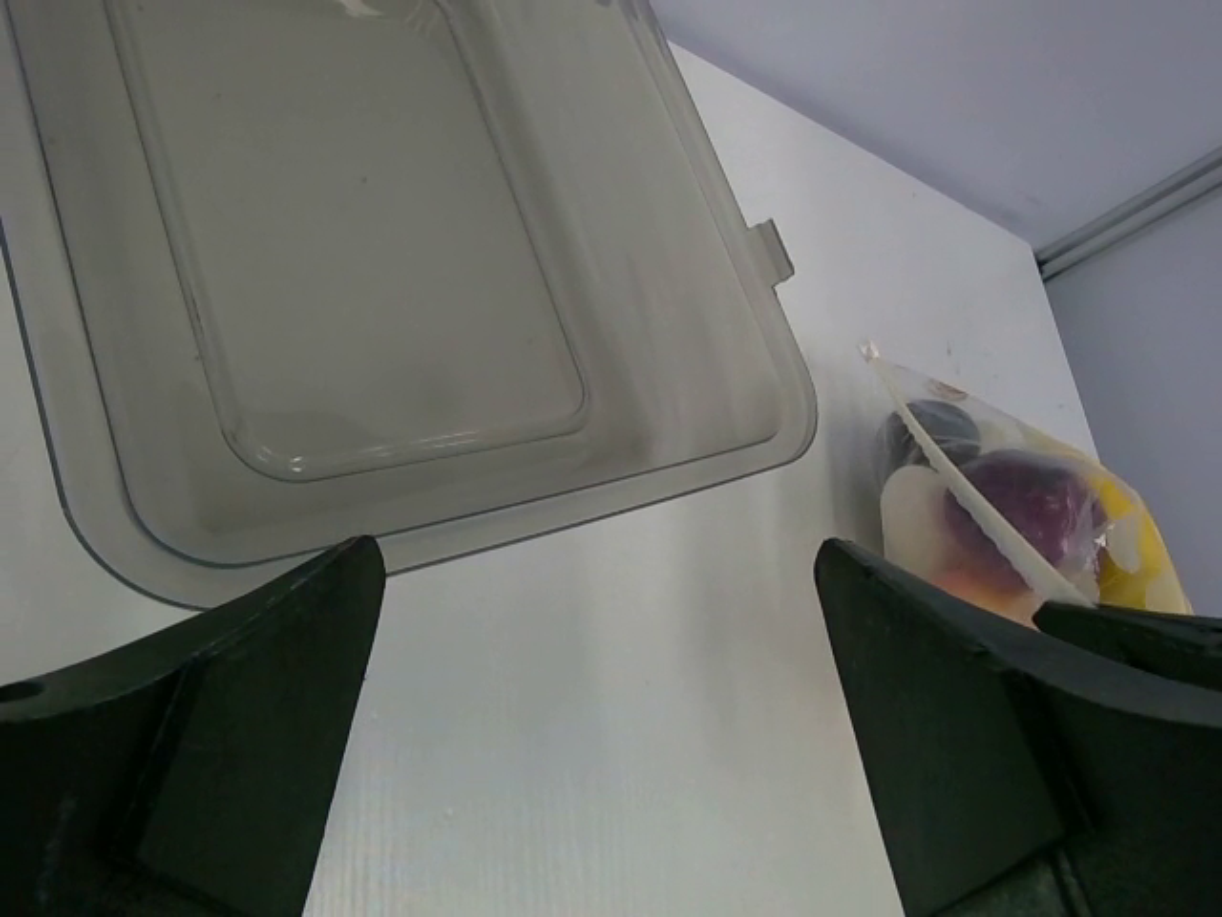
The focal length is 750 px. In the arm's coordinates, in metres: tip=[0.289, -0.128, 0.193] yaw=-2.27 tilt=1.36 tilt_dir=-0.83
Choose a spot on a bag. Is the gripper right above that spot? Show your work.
Bag: at (1001, 507)
Going straight down, the gripper lands at: (356, 689)
Error right in the image ≈ 0.268 m
Error up in the image ≈ 0.097 m
Image right, in the arm's axes = (cos(yaw), sin(yaw)) = (cos(-2.27), sin(-2.27)) = (-0.644, -0.765)
Image up, in the arm's axes = (-sin(yaw), cos(yaw)) = (0.765, -0.644)
Move = error right × image right + error up × image up = 0.268 × (-0.644, -0.765) + 0.097 × (0.765, -0.644) = (-0.098, -0.267) m
New position = tip + move = (0.289, -0.128) + (-0.098, -0.267) = (0.191, -0.395) m
Distance to move = √((-0.098)² + (-0.267)²) = 0.284 m
Lined up (within 0.02 m)? 0.284 ≥ 0.02, so no
